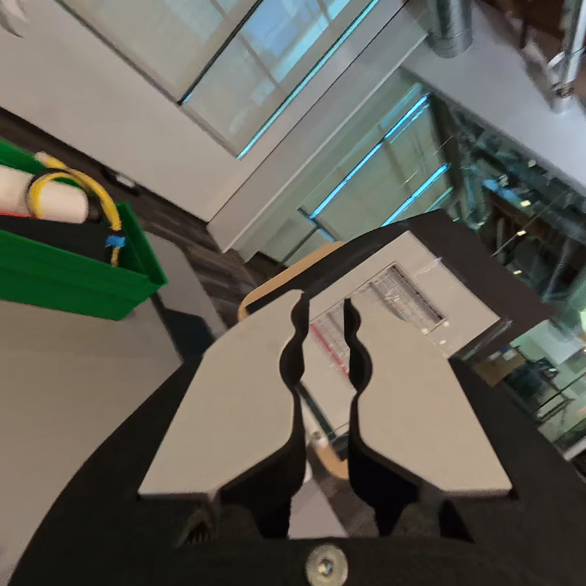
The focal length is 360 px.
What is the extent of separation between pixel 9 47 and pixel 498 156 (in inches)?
152.43

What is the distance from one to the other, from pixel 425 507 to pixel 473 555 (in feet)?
0.04

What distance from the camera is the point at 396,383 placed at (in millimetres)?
83

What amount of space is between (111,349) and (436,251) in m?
0.51

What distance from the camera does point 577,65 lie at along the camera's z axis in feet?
7.09

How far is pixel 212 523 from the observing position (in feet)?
0.20

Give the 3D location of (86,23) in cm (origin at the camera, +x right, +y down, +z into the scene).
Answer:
(-123.1, -161.9, 246.6)

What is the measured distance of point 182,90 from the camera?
299.9 cm

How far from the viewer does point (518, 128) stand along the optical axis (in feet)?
8.74

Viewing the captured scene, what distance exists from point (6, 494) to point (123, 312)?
29.4 centimetres

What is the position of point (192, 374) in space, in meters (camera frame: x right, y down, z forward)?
(-0.024, 0.021, 0.092)

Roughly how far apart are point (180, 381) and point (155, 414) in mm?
10

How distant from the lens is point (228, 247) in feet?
12.13

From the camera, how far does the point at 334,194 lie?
4669 mm

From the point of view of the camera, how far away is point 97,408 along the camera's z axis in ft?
1.48

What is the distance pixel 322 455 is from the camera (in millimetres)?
474

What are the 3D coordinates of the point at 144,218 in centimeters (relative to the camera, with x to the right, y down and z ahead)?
(-111.0, -55.4, 294.8)

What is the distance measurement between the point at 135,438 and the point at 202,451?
0.01 metres
